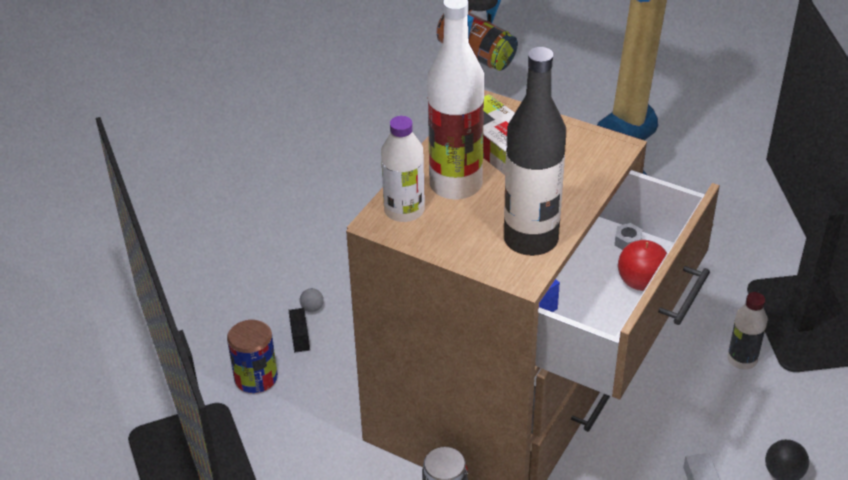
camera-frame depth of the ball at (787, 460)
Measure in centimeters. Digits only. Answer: 200
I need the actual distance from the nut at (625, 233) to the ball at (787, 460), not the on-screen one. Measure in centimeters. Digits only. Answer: 43
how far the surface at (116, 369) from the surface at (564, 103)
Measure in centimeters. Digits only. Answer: 110
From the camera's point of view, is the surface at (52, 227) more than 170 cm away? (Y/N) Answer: Y
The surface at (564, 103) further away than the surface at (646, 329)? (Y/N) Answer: Y
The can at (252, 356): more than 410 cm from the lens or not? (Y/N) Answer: N
